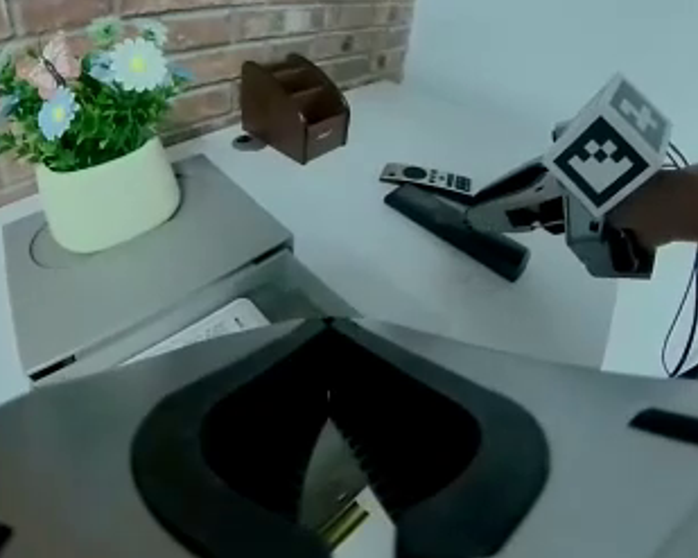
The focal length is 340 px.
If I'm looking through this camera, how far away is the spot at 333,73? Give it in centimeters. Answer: 62.1 cm
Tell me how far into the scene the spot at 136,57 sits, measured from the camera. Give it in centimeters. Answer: 15.2 cm
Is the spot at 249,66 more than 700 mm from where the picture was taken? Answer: No
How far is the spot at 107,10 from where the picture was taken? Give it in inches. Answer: 10.2 in
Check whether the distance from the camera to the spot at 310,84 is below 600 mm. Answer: Yes
